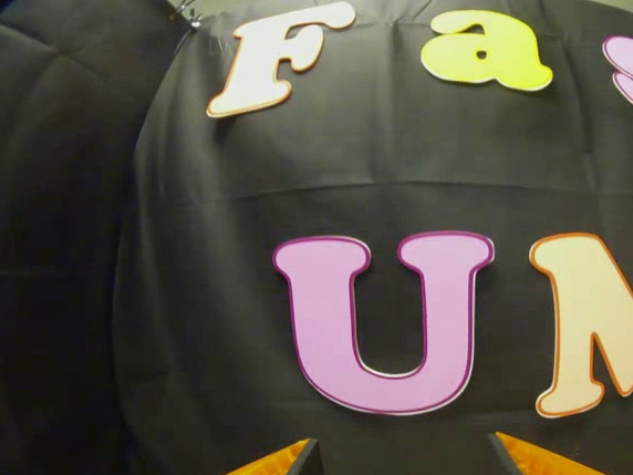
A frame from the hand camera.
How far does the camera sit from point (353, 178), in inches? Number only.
19.9

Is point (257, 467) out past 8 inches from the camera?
no

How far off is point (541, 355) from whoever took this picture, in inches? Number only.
15.1

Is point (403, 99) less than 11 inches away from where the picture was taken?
no

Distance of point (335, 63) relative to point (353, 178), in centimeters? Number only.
26.0

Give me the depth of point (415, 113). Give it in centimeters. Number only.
49.9

